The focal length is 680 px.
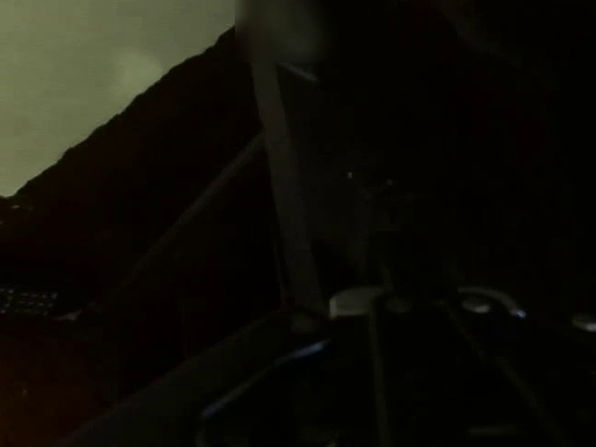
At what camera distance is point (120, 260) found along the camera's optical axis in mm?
563

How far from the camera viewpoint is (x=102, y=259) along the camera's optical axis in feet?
1.834

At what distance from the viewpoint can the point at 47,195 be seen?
478 millimetres

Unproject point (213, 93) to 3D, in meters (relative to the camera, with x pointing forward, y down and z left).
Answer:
(0.416, -0.081, 0.052)

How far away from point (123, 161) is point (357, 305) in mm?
357

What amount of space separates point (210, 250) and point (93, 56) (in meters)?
0.204

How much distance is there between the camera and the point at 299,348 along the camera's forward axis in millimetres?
118

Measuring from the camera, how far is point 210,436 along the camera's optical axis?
101 millimetres

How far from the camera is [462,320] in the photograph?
12.5 centimetres

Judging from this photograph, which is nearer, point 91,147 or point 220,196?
point 91,147

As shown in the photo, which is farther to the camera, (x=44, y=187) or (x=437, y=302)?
(x=44, y=187)

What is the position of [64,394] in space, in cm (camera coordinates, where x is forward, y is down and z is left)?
(56.1, 14.1, 19.2)

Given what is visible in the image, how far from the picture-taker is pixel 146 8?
35.6cm

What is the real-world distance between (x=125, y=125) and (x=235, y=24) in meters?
0.106

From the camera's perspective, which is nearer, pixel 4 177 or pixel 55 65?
pixel 55 65

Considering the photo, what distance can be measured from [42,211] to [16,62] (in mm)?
146

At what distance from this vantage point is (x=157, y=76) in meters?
0.398

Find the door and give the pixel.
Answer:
(285, 158)
